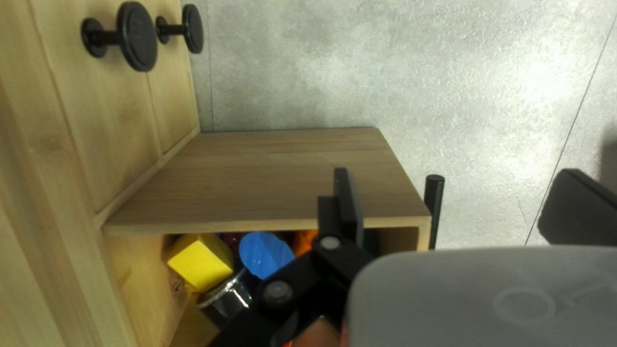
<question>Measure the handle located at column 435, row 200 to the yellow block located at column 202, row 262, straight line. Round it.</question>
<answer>17 centimeters.</answer>
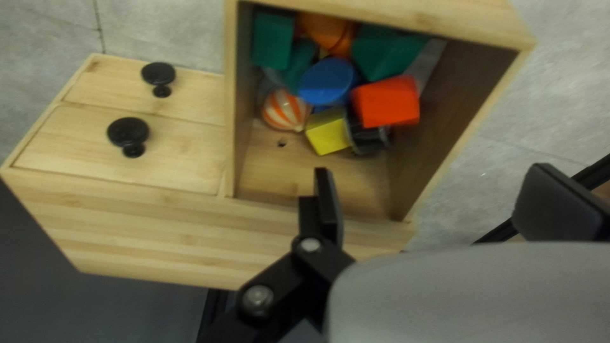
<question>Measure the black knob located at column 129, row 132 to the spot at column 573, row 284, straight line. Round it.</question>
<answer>27 centimeters.</answer>
